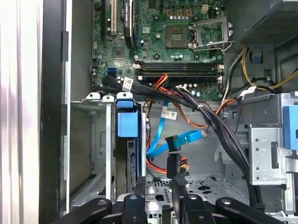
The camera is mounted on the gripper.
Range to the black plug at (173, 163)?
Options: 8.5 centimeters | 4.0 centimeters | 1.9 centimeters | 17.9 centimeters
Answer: 17.9 centimeters
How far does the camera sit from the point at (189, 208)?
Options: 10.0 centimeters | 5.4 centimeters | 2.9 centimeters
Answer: 10.0 centimeters
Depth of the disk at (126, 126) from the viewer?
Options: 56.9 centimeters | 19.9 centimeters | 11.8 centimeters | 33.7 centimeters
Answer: 19.9 centimeters
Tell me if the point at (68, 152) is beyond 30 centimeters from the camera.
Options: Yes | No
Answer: No
